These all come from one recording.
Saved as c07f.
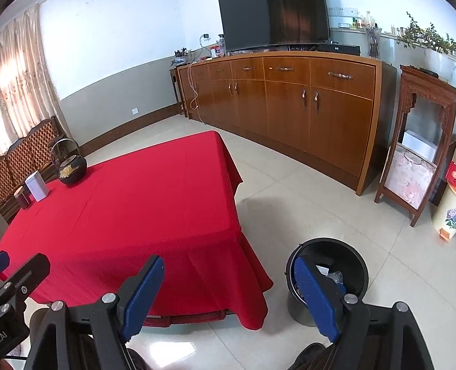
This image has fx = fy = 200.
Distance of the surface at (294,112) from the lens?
117.3 cm
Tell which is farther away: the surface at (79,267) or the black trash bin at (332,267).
the black trash bin at (332,267)
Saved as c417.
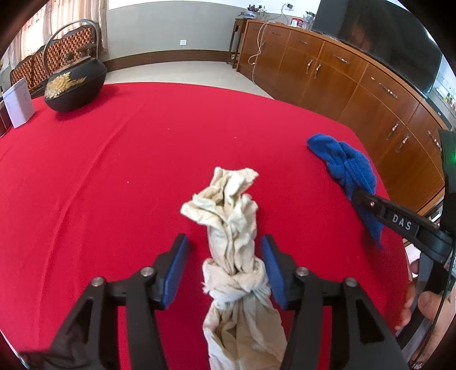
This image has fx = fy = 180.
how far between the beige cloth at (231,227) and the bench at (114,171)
13.2 cm
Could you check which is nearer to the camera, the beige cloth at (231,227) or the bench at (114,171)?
the beige cloth
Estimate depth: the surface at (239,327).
8.3 cm
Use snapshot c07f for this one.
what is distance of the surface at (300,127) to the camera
118.7 cm
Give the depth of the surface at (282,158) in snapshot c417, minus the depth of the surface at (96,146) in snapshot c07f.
-229.8 cm
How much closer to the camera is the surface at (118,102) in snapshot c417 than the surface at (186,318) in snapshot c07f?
28.1 cm
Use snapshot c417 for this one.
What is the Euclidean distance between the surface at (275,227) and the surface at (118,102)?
31.1 cm
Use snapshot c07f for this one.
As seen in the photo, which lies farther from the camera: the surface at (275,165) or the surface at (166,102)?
the surface at (166,102)
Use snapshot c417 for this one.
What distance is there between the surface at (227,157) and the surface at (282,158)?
6.8 cm
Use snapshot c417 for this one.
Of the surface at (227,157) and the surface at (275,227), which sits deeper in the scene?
the surface at (227,157)
